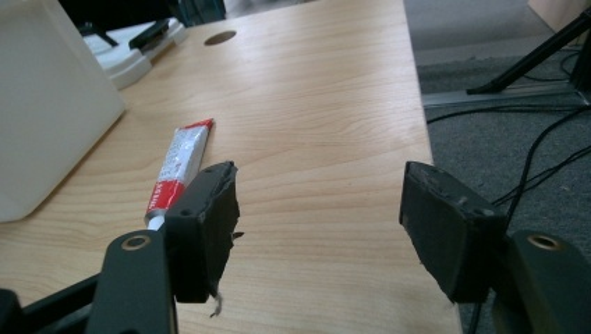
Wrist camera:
What's the depth to the surface at (239, 49)?
Answer: Around 38.4 cm
At what distance from the camera does the surface at (257, 153) appear?
Answer: Around 21.5 cm
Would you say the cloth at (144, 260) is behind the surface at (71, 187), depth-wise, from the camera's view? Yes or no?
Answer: I can't tell, because I don't see any cloth.
Any tube in view? Yes or no?
Answer: Yes
